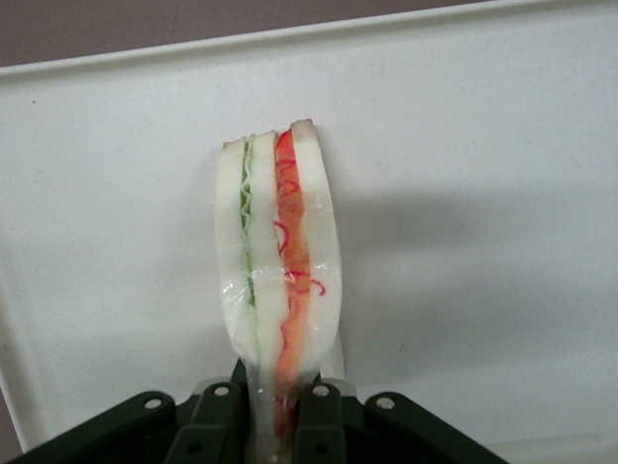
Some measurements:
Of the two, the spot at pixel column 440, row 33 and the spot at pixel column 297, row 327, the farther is the spot at pixel column 440, row 33.
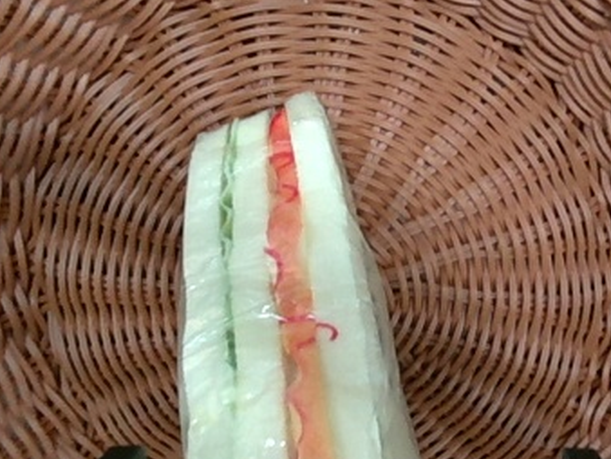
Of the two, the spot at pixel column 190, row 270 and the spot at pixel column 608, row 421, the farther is the spot at pixel column 608, row 421.
